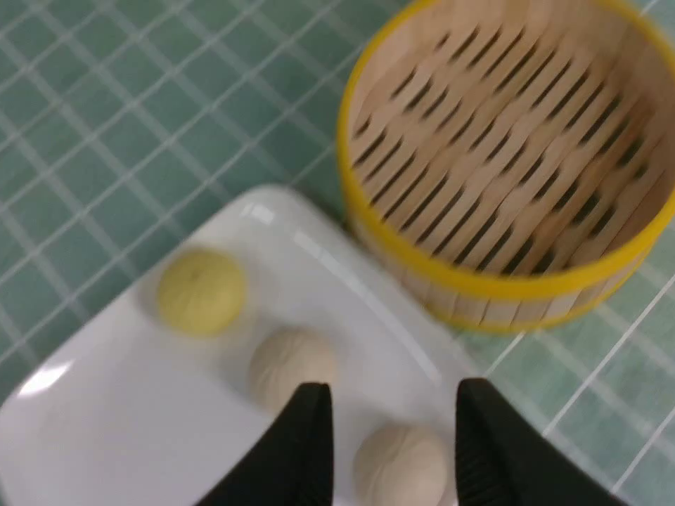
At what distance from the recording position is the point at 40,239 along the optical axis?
0.450 meters

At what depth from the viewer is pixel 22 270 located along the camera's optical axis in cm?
44.3

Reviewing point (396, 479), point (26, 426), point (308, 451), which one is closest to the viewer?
point (308, 451)

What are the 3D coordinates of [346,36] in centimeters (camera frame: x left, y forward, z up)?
(-0.7, 47.8, 16.2)

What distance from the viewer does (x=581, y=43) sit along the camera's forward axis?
16.40 inches

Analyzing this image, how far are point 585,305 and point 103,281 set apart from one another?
0.306m

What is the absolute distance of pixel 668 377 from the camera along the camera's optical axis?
14.33 inches

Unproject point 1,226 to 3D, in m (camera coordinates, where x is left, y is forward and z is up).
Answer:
(0.237, 0.458, 0.019)

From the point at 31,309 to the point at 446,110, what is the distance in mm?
303

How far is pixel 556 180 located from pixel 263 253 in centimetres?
19.2

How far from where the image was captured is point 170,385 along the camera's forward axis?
0.400 m

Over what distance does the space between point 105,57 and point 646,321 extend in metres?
0.421

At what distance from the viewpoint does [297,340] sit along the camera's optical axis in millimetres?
367

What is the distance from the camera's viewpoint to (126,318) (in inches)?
16.50

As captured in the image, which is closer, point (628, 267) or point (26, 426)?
point (628, 267)

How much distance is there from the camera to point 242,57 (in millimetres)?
477

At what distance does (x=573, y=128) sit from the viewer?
1.299 feet

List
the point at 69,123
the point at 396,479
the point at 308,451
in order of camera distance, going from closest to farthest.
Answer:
the point at 308,451 → the point at 396,479 → the point at 69,123

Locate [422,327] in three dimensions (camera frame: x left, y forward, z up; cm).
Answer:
(-5.3, 39.3, -4.6)

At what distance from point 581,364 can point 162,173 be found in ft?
0.994

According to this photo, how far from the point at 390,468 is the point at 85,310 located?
0.743 ft

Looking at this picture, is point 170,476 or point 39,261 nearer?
point 170,476

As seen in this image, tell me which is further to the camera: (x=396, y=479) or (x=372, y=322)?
(x=372, y=322)
